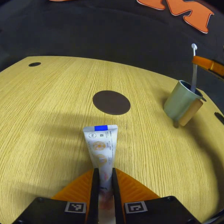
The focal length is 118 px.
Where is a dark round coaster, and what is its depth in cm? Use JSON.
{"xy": [111, 102], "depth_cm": 28.6}
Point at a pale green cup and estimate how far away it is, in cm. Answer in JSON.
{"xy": [181, 102], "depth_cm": 24.6}
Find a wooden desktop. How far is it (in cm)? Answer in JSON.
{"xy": [16, 132], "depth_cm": 17.5}
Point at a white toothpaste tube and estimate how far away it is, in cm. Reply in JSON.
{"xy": [101, 143], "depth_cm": 12.9}
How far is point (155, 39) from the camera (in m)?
0.37
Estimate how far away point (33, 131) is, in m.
0.19
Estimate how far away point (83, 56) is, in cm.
49.2
